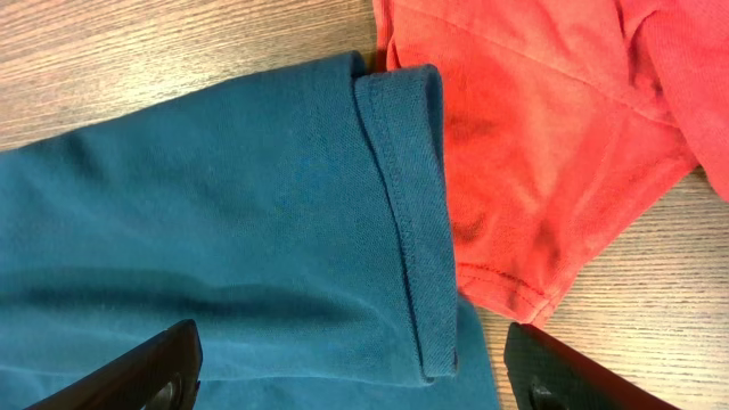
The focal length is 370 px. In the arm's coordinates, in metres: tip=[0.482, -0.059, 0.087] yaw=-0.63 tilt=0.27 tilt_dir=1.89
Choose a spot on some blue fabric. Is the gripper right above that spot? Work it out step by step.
Blue fabric: at (234, 210)
Where the gripper would land: (395, 247)
Error right in the image ≈ -0.086 m
Error up in the image ≈ 0.006 m
Image right, in the arm's axes = (cos(yaw), sin(yaw)) = (cos(-0.63), sin(-0.63)) = (0.808, -0.589)
Image up, in the arm's axes = (-sin(yaw), cos(yaw)) = (0.589, 0.808)
Move = error right · image right + error up · image up = -0.086 · (0.808, -0.589) + 0.006 · (0.589, 0.808) = (-0.066, 0.056) m
New position = tip + move = (0.482, -0.059) + (-0.066, 0.056) = (0.416, -0.003) m
Length of the move = √((-0.066)² + 0.056²) = 0.087 m
Lined up (within 0.02 m)? 0.087 ≥ 0.02, so no
